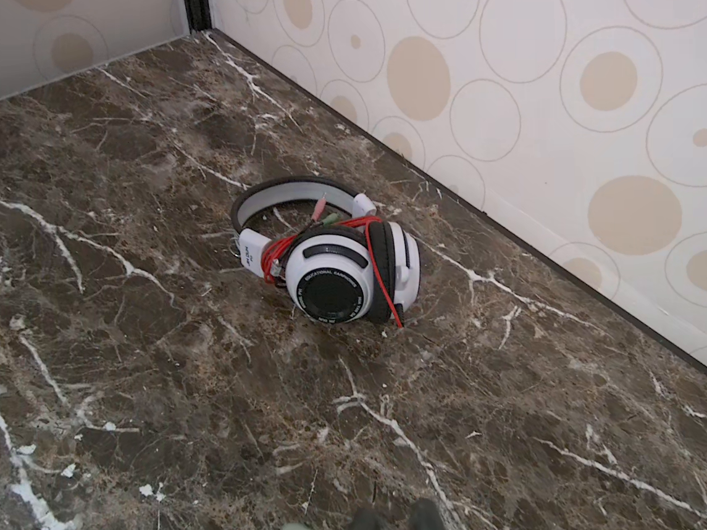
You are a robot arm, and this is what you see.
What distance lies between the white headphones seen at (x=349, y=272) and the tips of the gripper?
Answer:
310 mm
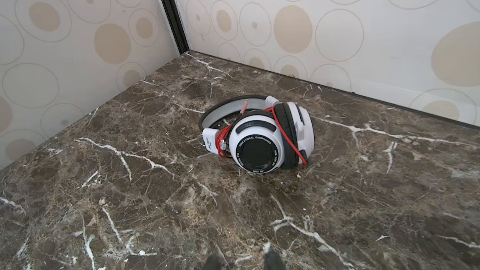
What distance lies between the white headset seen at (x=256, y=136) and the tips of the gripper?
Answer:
243 mm
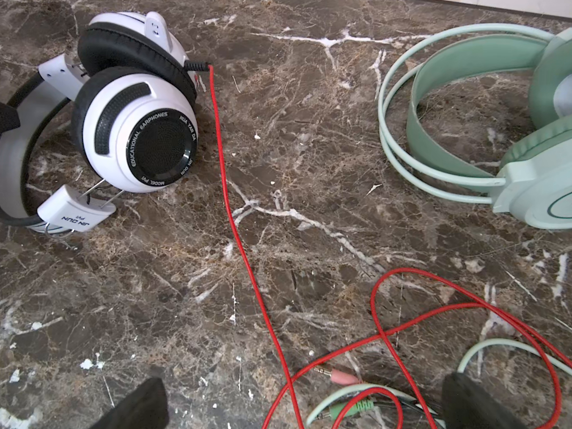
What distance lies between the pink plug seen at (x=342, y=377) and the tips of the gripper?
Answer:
143 mm
